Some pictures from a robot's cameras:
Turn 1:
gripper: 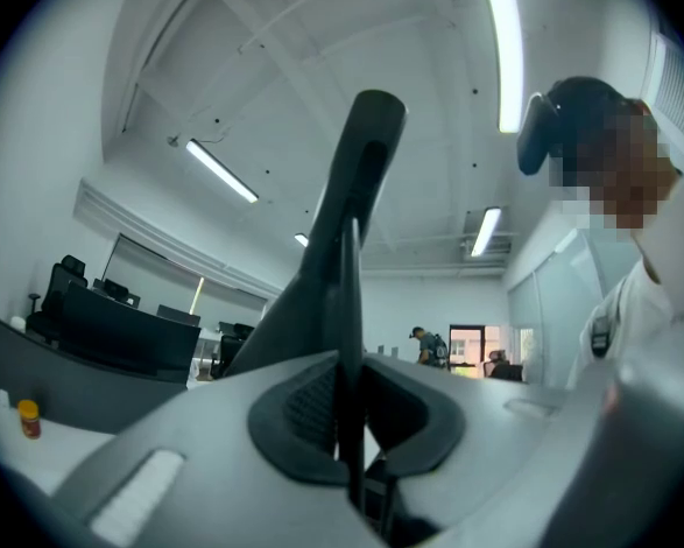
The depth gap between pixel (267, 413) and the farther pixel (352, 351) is 1.8 in.
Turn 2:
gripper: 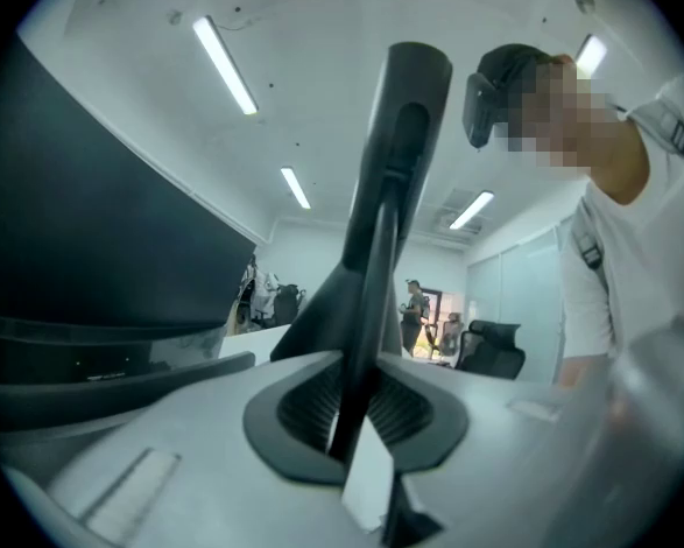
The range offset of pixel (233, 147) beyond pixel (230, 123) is 19.1 in.
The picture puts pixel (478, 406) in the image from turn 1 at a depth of 1.7 in.
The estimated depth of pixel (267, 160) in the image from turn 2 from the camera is 109.1 in.
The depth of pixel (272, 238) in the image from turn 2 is 170.1 in.
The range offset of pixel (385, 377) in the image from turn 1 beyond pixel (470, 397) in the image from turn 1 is 1.1 in.
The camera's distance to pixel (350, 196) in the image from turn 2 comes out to 144.8 in.
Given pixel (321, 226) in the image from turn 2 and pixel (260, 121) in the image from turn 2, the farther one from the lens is pixel (321, 226) in the image from turn 2.
